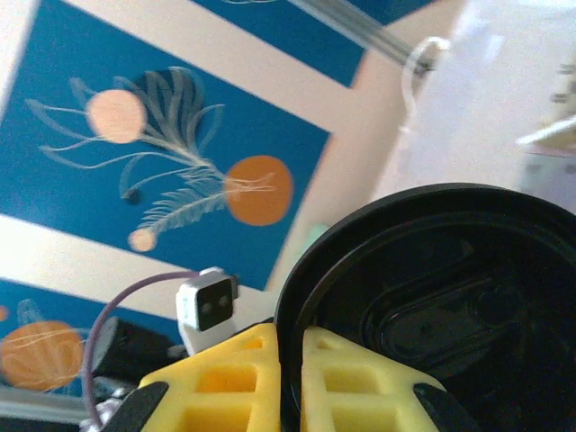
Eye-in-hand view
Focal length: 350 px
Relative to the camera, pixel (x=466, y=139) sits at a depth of 26 centimeters.
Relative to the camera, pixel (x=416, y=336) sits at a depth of 11 centimeters.
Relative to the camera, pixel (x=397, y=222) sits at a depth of 9 centimeters.
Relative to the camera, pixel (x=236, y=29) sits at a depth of 72 centimeters.
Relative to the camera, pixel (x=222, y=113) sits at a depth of 75 centimeters.
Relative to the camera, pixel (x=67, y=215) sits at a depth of 70 centimeters.
